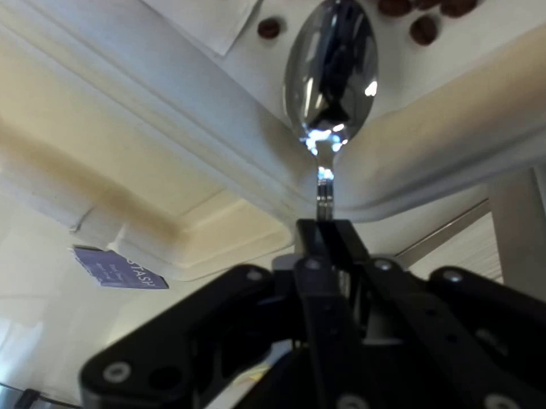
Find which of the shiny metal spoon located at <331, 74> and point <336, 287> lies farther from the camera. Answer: That's the shiny metal spoon located at <331, 74>.
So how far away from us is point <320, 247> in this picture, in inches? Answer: Its depth is about 5.6 in.
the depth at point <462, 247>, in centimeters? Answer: 24.6 cm or so.
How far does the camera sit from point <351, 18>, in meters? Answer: I'd say 0.149 m.
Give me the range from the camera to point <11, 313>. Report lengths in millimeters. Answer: Roughly 579 mm from the viewpoint.
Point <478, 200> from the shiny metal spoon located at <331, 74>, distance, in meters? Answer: It comes to 0.119 m.
